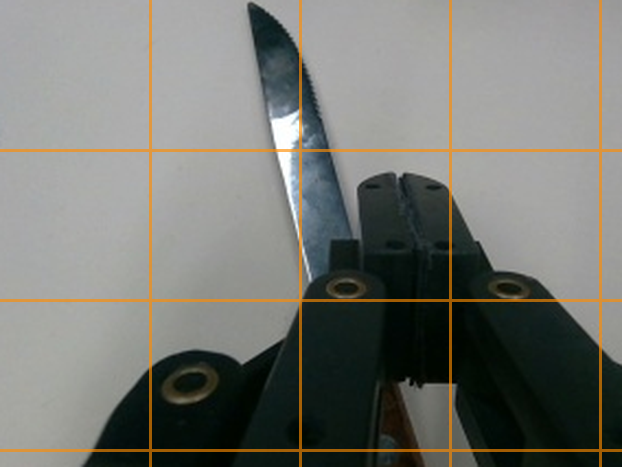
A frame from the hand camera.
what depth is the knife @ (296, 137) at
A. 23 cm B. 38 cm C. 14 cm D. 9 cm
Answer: C
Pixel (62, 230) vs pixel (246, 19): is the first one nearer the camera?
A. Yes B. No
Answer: A
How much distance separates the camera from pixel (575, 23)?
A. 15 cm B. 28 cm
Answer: A
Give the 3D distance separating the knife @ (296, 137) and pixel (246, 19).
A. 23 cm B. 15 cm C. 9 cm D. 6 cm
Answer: D
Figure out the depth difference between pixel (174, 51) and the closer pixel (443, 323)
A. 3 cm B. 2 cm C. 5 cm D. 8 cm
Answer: D
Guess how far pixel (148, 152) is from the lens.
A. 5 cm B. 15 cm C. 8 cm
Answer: B
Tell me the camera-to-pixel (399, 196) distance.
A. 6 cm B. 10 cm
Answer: B
